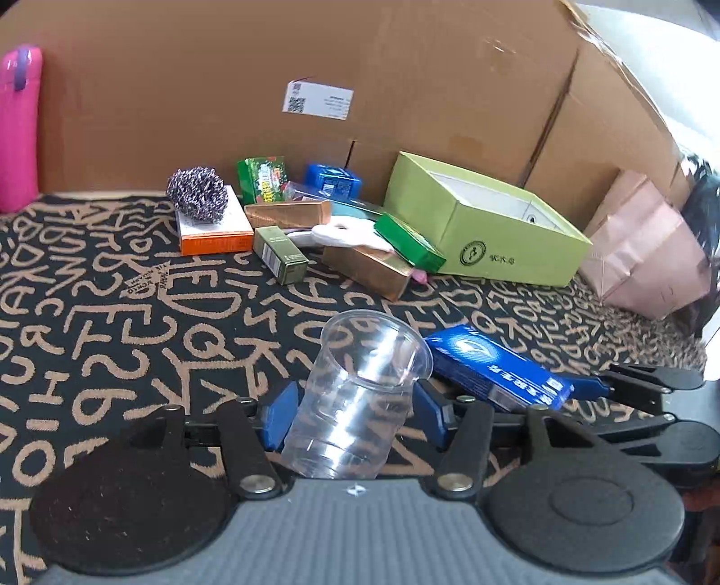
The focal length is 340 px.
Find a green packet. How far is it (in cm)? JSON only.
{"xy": [410, 243], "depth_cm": 29.3}
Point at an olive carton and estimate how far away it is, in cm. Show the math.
Pixel: (280, 254)
Endpoints: (265, 265), (293, 243)
Apparent size = √((293 − 265)² + (265 − 243)²) = 36 px
True size ≈ 3.0 cm
Distance from the camera = focal length × true size ÷ apparent size = 340 × 3.0 ÷ 36 = 28.3 cm
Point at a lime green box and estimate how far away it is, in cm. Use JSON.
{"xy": [486, 234], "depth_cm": 33.9}
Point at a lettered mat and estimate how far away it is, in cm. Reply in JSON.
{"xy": [113, 315], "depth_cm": 18.8}
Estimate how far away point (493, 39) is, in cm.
32.5
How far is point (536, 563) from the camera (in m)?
0.035
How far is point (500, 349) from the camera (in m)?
0.221
